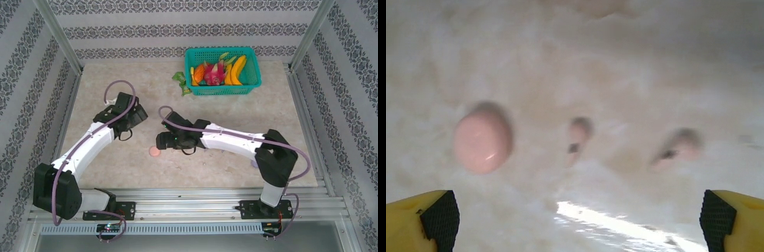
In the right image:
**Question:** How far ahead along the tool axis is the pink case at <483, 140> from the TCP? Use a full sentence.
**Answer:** The remaining forward travel before the fingers are even with the pink case at <483, 140> is 12.6cm.

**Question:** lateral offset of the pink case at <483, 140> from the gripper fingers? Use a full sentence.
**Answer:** To line the gripper up with the pink case at <483, 140>, it needs to move 7.4cm to the left.

